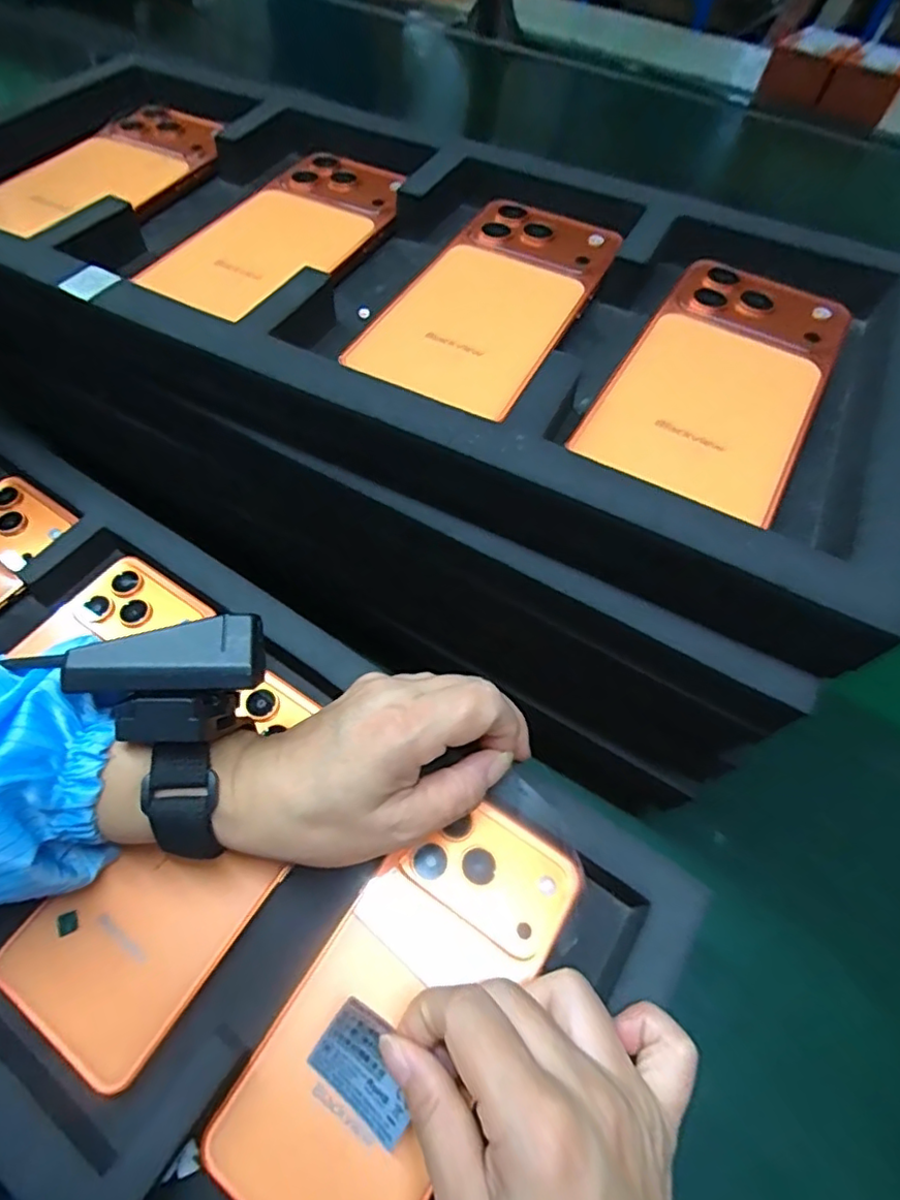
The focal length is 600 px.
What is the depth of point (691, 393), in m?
0.241
